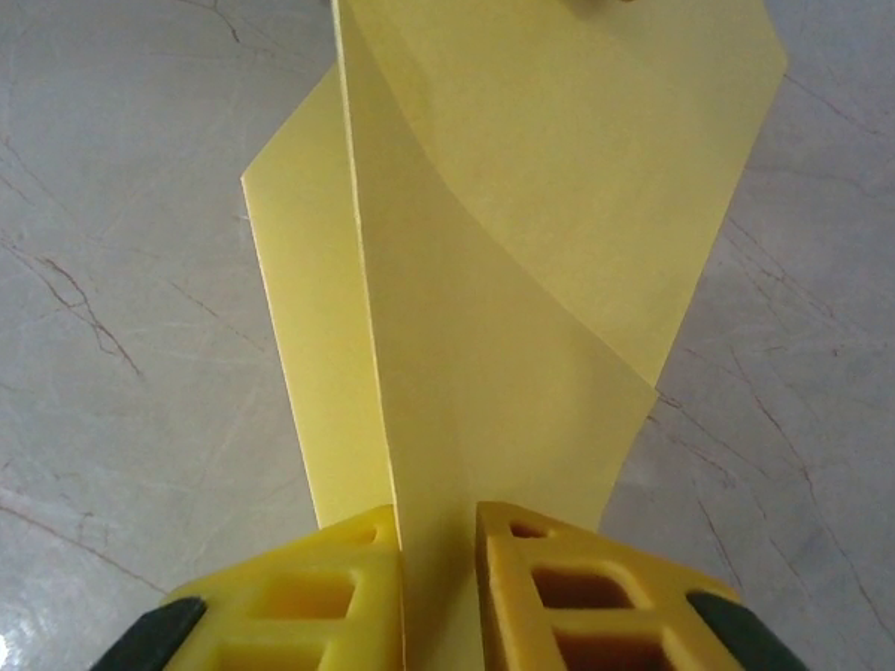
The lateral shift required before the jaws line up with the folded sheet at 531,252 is 2 cm right.
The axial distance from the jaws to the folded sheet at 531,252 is 5 cm.
